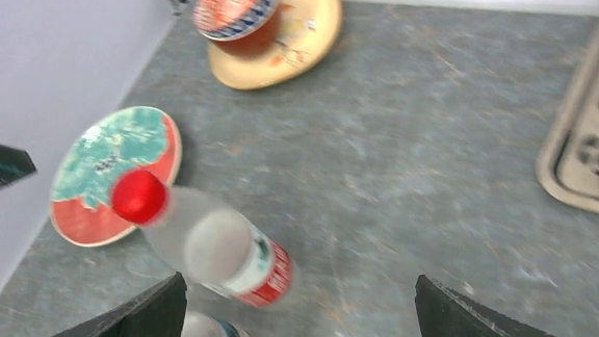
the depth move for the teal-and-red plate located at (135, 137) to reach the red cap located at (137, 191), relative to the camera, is closer
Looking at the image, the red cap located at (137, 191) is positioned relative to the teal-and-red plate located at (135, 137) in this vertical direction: down.
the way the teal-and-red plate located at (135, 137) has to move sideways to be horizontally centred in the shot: right.
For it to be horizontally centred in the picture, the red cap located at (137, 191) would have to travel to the right.
